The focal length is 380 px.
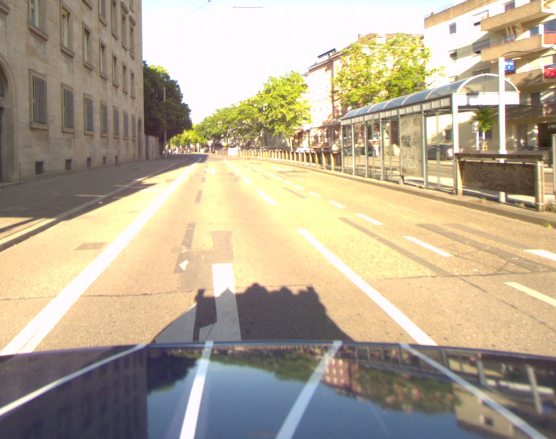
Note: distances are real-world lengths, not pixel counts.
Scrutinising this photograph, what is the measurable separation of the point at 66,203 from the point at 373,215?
826 centimetres

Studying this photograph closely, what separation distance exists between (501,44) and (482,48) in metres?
1.87

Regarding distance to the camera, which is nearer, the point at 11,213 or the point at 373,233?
the point at 373,233

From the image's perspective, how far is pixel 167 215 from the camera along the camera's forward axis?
30.4 feet

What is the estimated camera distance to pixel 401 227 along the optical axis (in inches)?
306

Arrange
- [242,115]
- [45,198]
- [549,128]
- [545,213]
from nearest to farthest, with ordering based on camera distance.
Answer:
[545,213]
[45,198]
[549,128]
[242,115]

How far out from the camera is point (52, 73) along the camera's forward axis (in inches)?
600

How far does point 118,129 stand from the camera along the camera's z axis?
26.9 meters

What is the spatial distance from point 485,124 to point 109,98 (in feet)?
101

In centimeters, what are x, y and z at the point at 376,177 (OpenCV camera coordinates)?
(392, -183, 1681)

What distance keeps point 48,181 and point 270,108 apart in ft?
172

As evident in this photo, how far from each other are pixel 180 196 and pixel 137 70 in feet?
91.6

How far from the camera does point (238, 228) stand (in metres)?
7.67

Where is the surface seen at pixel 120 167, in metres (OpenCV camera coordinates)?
(-11.87, -3.76, 26.58)

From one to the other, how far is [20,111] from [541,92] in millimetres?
38978

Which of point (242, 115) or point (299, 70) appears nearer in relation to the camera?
point (299, 70)

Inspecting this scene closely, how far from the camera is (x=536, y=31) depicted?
3504cm

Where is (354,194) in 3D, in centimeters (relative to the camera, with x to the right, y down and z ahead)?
(222, -82, 1236)

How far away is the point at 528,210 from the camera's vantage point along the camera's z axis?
909 centimetres

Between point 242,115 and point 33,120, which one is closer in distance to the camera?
point 33,120

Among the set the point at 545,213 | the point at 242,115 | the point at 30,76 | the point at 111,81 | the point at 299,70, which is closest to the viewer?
the point at 545,213

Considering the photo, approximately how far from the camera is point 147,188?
1501 cm

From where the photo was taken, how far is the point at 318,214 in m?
9.18
